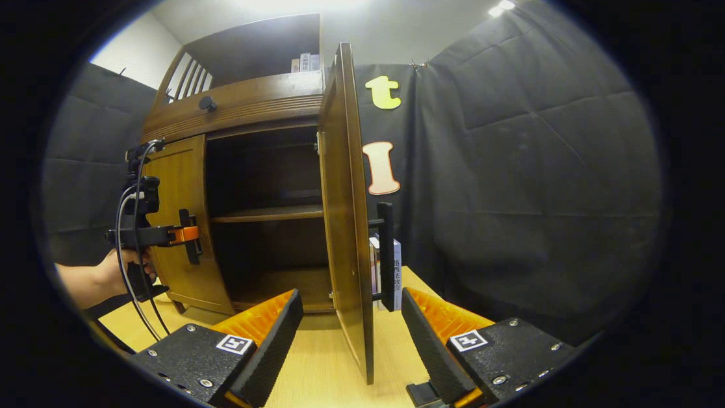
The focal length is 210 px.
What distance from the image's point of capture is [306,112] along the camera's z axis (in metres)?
0.394

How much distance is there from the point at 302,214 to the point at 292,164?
14.93 inches

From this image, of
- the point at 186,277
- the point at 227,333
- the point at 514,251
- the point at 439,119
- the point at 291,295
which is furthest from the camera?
the point at 439,119

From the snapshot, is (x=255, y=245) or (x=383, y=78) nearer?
(x=255, y=245)

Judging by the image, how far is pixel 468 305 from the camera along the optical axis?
0.689 m

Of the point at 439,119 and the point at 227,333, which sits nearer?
the point at 227,333

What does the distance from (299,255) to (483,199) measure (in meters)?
0.758

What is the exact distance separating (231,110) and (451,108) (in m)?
0.926

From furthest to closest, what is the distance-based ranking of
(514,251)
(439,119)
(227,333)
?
(439,119) > (514,251) > (227,333)

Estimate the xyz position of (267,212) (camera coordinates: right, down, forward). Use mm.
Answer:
(-220, 24, 450)

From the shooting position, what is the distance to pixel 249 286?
56.3cm

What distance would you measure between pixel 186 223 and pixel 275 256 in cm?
48.5

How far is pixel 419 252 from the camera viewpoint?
1.046m

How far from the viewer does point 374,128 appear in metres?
1.140

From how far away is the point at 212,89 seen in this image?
13.71 inches

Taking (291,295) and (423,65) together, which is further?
(423,65)

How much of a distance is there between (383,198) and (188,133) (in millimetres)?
988

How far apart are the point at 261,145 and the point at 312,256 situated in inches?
20.12

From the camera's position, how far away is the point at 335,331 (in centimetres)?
45.4

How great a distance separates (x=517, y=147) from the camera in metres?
0.555

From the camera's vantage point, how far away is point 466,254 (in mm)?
753

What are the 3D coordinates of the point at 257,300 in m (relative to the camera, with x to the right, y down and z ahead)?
(-0.290, 0.312, 0.475)

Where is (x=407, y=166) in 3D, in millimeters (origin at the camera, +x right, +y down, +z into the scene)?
(256, -236, 1134)
